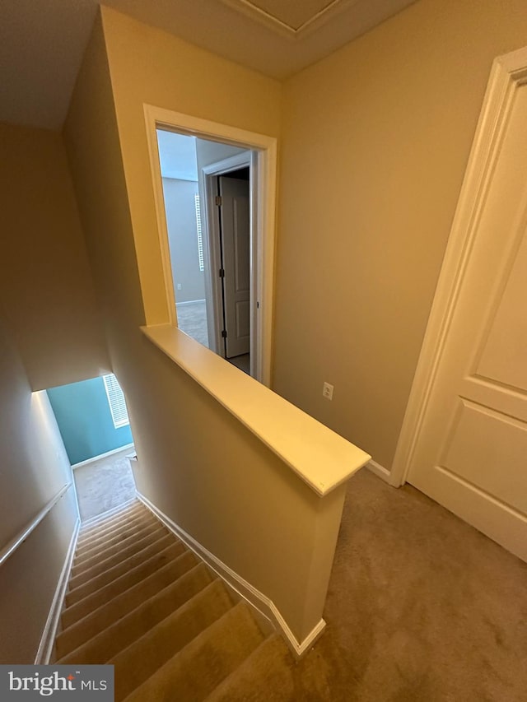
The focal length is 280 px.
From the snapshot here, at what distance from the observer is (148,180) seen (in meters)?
1.42

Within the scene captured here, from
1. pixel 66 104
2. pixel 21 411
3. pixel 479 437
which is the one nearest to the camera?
pixel 479 437

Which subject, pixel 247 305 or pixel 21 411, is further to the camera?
pixel 247 305

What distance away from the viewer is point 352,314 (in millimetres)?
1648

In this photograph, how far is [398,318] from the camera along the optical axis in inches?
56.9

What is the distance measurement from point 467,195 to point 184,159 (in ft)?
14.8

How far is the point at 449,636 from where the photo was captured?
3.46ft

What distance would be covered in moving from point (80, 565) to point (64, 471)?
1635mm

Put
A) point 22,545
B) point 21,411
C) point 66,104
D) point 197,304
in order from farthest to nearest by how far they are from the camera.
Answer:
1. point 197,304
2. point 21,411
3. point 66,104
4. point 22,545

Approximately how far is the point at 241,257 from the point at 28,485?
2.84 m

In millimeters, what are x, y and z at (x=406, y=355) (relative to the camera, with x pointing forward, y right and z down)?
(1452, 753, 22)

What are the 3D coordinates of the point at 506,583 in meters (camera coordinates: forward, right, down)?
(1.22, 1.07, 1.03)

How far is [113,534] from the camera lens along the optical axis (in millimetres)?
2562

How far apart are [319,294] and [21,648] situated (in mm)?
2349

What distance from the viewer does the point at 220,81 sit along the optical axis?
1479mm

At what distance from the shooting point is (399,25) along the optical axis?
1157 mm

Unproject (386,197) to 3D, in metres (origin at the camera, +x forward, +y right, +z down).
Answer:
(1.36, 0.61, -0.76)

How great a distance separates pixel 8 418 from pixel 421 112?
3122 millimetres

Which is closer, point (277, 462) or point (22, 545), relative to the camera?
point (277, 462)

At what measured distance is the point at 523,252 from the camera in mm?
1079

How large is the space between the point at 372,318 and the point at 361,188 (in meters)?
0.69

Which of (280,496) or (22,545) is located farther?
(22,545)

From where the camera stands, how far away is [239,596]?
1302mm
